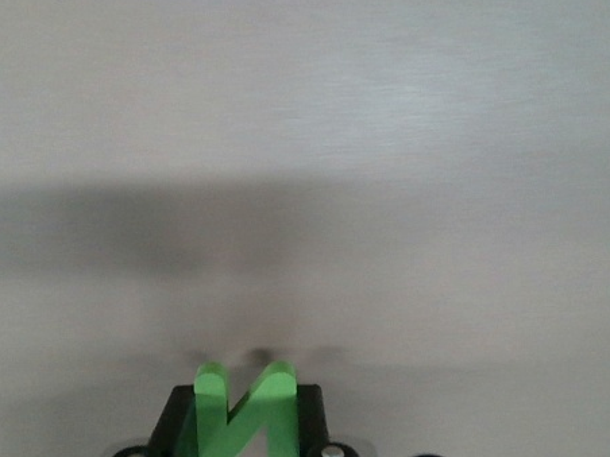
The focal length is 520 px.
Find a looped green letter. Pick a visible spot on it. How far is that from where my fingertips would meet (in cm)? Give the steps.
Where the fingertips would meet: pixel (246, 413), depth ≈ 16.4 cm
Looped green letter: pixel (226, 430), depth ≈ 14.5 cm
Ahead = object depth − fingertip depth = 14.5 − 16.4 = -1.9 cm
Right of the fingertips ≈ -0.4 cm
Down from the fingertips ≈ -0.2 cm
Straight-line distance = √(ahead² + right² + down²) = √((-1.9)² + (-0.4)² + (-0.2)²) = 2.0 cm
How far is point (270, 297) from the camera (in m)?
0.169
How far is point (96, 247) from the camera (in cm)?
16.7
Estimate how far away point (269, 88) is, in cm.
16.1
